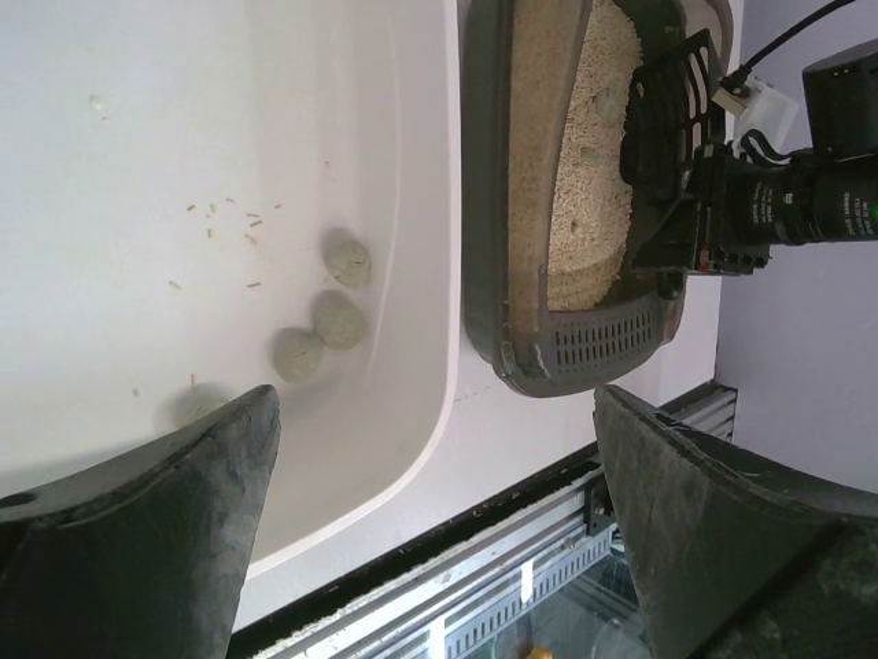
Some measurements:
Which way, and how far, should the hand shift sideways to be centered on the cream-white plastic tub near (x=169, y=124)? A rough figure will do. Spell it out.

Left: six inches

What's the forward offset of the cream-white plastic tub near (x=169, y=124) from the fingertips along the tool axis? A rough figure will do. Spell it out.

Eight inches

